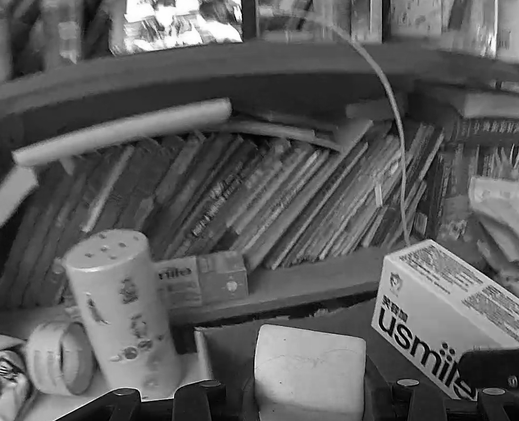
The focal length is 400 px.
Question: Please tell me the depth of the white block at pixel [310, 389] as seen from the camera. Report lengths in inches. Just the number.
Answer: 4.6

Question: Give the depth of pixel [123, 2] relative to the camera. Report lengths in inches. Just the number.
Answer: 14.7

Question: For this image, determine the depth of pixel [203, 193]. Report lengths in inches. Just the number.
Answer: 19.1

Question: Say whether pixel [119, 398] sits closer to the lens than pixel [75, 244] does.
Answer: Yes

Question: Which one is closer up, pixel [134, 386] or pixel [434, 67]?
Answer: pixel [134, 386]

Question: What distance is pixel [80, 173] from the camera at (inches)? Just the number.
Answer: 17.7

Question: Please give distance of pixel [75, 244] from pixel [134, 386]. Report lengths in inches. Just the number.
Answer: 8.1

